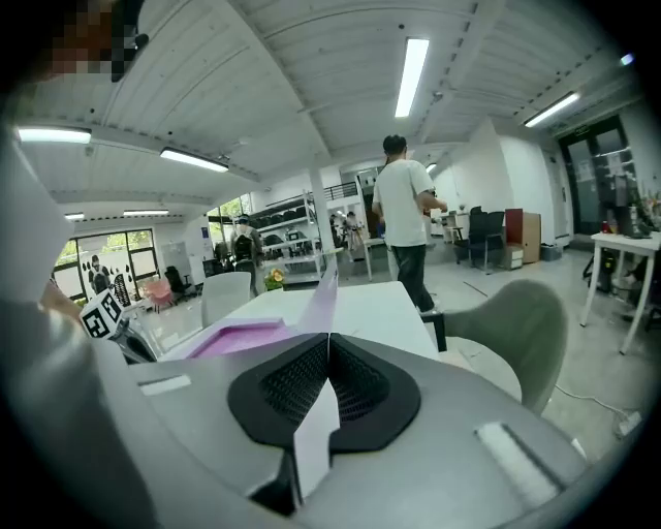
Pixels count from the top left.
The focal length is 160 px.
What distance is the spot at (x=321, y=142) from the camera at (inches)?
roughly 94.9 in
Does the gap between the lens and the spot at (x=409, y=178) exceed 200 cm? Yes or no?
no
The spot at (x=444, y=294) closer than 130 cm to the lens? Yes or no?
no
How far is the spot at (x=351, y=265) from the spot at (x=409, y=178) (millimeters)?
roughly 2729 mm
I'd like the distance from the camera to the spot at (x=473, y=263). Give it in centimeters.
roughly 235.8 cm
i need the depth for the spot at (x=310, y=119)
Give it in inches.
roughly 69.4 in
